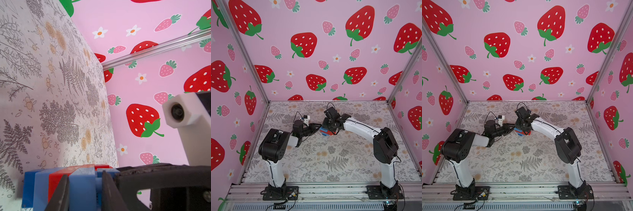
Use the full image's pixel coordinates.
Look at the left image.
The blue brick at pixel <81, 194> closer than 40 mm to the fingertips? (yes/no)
Yes
